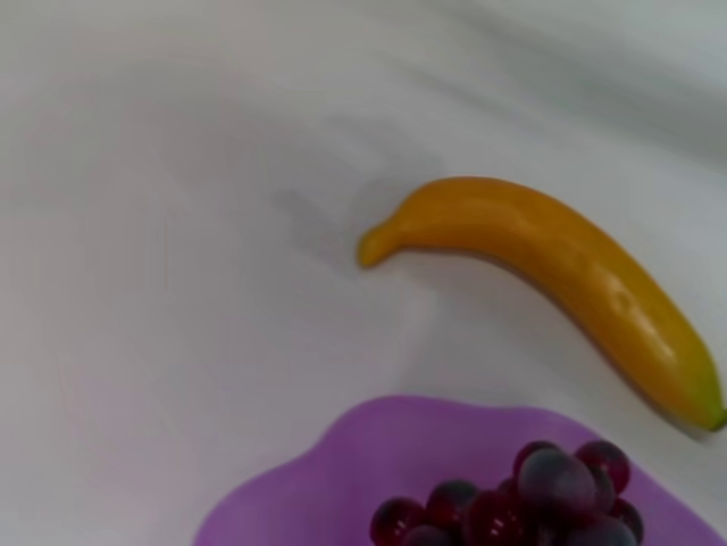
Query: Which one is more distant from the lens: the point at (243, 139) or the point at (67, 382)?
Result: point at (243, 139)
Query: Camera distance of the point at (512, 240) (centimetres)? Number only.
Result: 35.1
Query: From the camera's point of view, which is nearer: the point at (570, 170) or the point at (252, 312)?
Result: point at (252, 312)
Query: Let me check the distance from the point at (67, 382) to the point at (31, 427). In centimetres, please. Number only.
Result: 2.4
